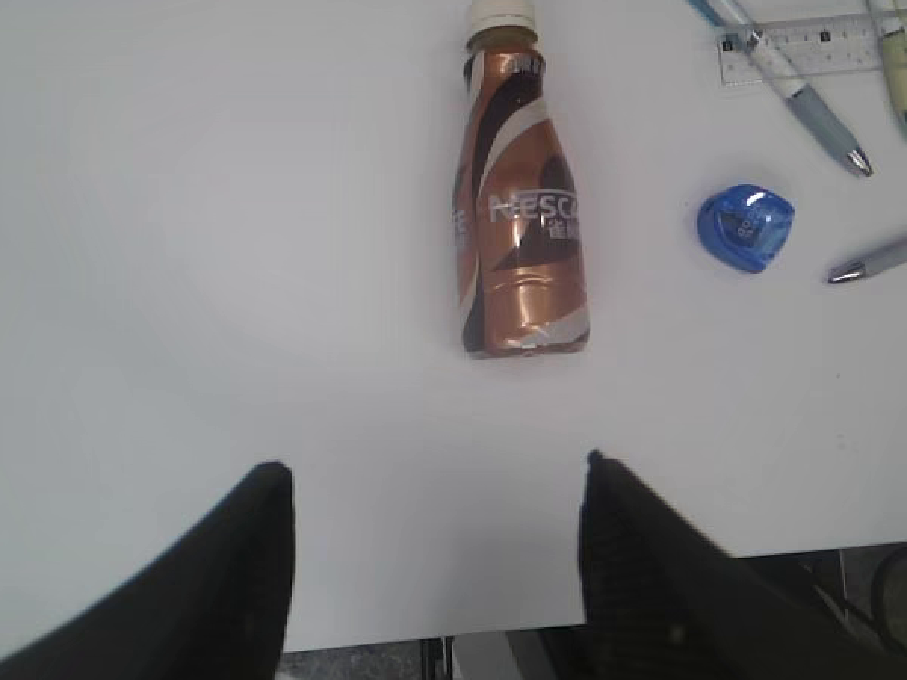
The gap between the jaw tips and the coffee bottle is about 21.4 centimetres.
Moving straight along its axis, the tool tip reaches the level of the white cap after 26.1 centimetres.
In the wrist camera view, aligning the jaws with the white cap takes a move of 2.7 centimetres to the right and 8.1 centimetres up.
